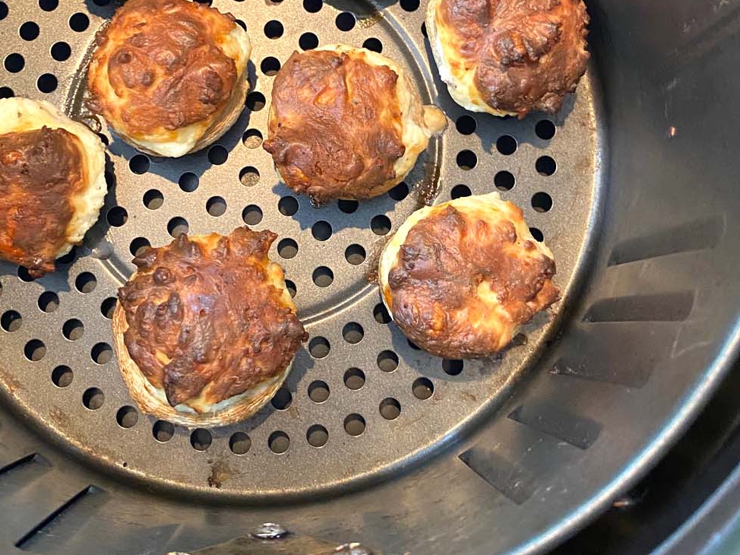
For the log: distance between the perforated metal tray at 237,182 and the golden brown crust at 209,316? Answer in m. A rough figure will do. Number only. 0.05
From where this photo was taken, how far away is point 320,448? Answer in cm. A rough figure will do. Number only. 25
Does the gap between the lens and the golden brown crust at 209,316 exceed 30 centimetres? nope
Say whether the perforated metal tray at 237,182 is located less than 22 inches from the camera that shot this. yep
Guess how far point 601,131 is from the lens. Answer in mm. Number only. 261
